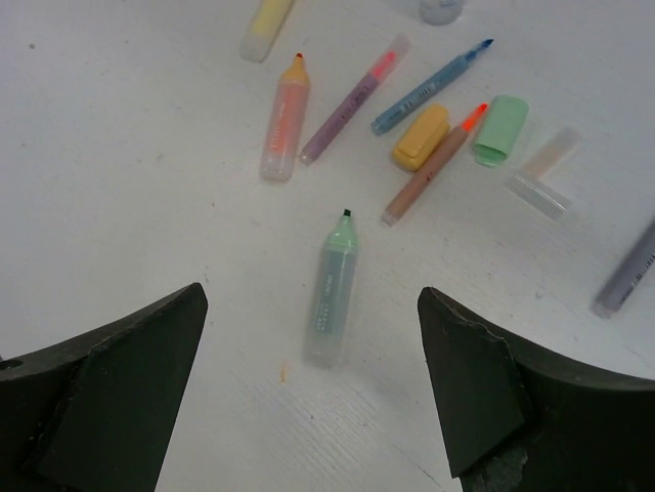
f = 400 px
How close are the fingertips to the brownish pen seen at 455,138, distance-wise, in millimeters? Tell me briefly. Answer: The fingertips are 178 millimeters from the brownish pen seen at 455,138.
What's the spacing between the jaw tips and the thin purple pen seen at 399,46, in millimeters? Tell me briefly. Answer: 232 millimeters in a straight line.
Align with the orange-pink marker seen at 280,148: left or right? Tell me briefly. Answer: Easy: left.
Determine how far the end effector tips are from the thin blue pen seen at 410,103. Measure in millimeters. Tell me briefly. Answer: roughly 192 millimeters
how far is the teal marker seen at 325,330 off the gripper centerline, left or right, in millimeters? Tell me briefly. Answer: Something like 5 millimeters right.
Along the tool's pointing axis, how far past the tip is the yellow eraser block, in millimeters? Tell me briefly. Answer: 152 millimeters along the approach axis.
how much to nudge the hand left or right for the yellow eraser block
Measure in millimeters. Tell me briefly. Answer: Approximately 74 millimeters right.
Tool tip moves 110 millimeters along its heading. Still short of the orange-pink marker seen at 280,148 afterwards? Answer: Yes
